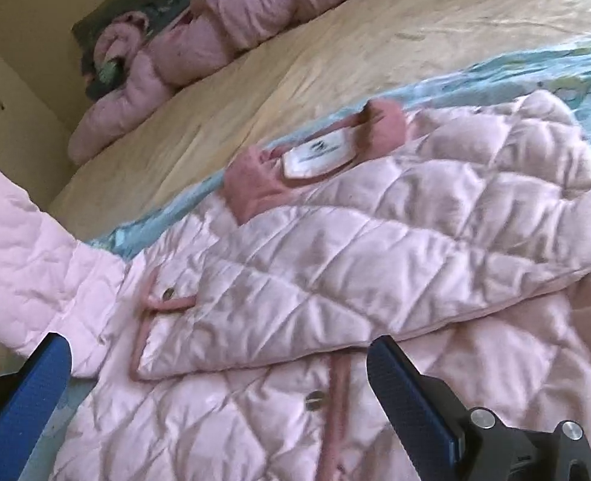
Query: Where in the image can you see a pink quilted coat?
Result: column 343, row 323
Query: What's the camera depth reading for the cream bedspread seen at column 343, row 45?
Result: around 77.2cm
